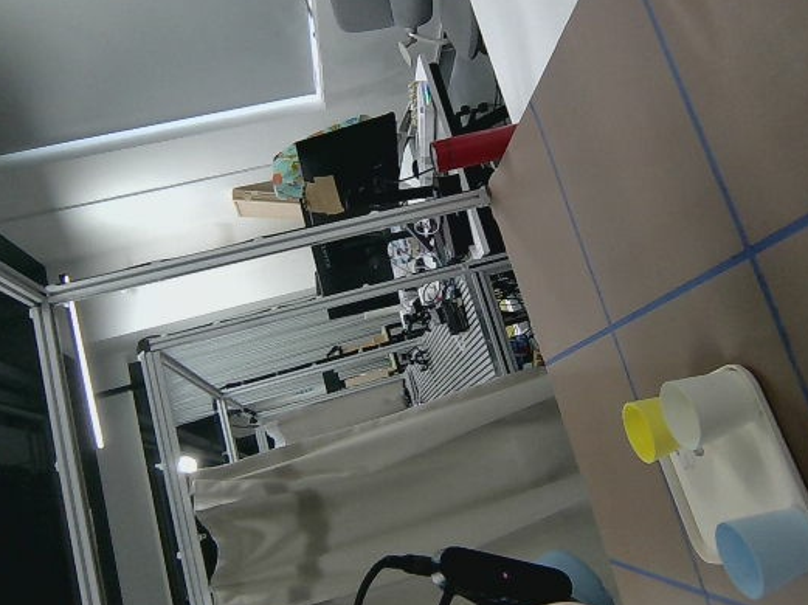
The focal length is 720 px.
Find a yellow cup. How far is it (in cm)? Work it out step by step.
Location: (647, 430)
Edges: (636, 402), (660, 458)
Span in the image = √((660 − 636)² + (458 − 402)²) = 61 px
Actual span ≈ 7.0 cm
Depth = focal length × actual span / span in the image = 720 × 7.0 / 61 = 82.6 cm
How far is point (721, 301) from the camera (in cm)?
79.1
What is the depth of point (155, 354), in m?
1.97
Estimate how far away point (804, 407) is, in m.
0.70
